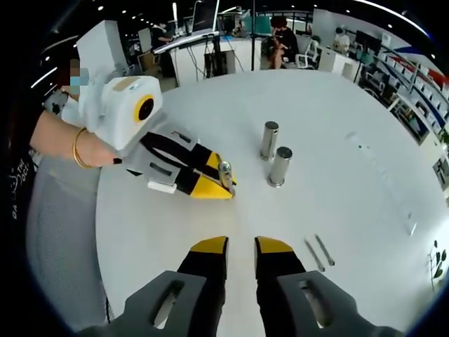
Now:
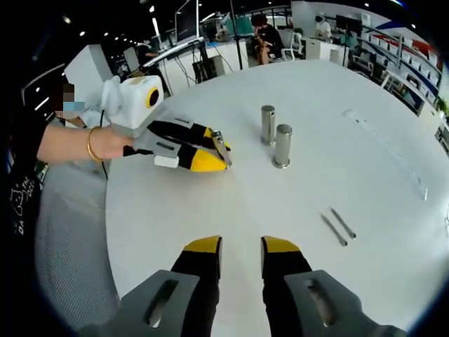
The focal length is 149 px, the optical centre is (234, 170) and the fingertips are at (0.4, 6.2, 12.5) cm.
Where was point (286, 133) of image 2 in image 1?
[286, 158]
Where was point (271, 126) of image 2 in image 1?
[272, 143]
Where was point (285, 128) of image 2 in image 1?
[285, 151]
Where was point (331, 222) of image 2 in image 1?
[313, 248]
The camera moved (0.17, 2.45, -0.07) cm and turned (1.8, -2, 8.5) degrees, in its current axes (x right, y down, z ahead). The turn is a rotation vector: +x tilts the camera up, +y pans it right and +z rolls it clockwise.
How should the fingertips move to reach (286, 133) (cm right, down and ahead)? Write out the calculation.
Match in image 1: (286, 158)
Lens distortion: small
Corrected for the turn = (286, 158) rotated by (-1.8, 2, -8.5) degrees = (290, 155)
Parallax in y = 155 - 133 = 22 px
Pixels from centre = 155 - 170 = -15 px
Depth = (focal length * move down - pixels from centre * move ahead) / parallax = (149 * 2.45 - (-15) * (-0.07)) / 22 = (365.05 - 1.05) / 22 = 364 / 22 = 16.5 cm
Right of the camera ~ 6.2 cm
Down from the camera ~ -4.5 cm
Offset = (right, down, depth) - fingertips = (6.2, -4.5, 16.5) - (0.4, 6.2, 12.5) = (5.8, -10.7, 4.0) cm
Between the fingers? no
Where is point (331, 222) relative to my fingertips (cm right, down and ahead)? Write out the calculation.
Match in image 1: (313, 248)
Lens distortion: too large to triangulate
Estimated depth ~ 15.1 cm
Right of the camera ~ 12.3 cm
Down from the camera ~ 6.6 cm
Offset = (right, down, depth) - fingertips = (12.3, 6.6, 15.1) - (0.4, 6.2, 12.5) = (11.9, 0.4, 2.6) cm
Between the fingers? no
